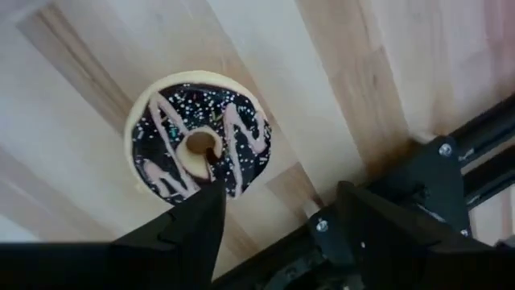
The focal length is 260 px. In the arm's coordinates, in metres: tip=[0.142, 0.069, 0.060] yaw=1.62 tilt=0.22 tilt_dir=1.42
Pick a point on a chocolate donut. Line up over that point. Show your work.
Chocolate donut: at (198, 147)
Where the gripper would land: (258, 145)
Error right in the image ~ -0.035 m
Error up in the image ~ 0.000 m
Image right, in the arm's axes = (cos(yaw), sin(yaw)) = (cos(1.62), sin(1.62)) = (-0.049, 0.999)
Image up, in the arm's axes = (-sin(yaw), cos(yaw)) = (-0.999, -0.049)
Move = error right * image right + error up * image up = -0.035 * (-0.049, 0.999) + 0.000 * (-0.999, -0.049) = (0.002, -0.035) m
New position = tip + move = (0.142, 0.069) + (0.002, -0.035) = (0.144, 0.034) m
Length of the move = sqrt(0.002**2 + (-0.035)**2) = 0.035 m
Lined up before the move (within 0.02 m)? 0.035 >= 0.02, so no
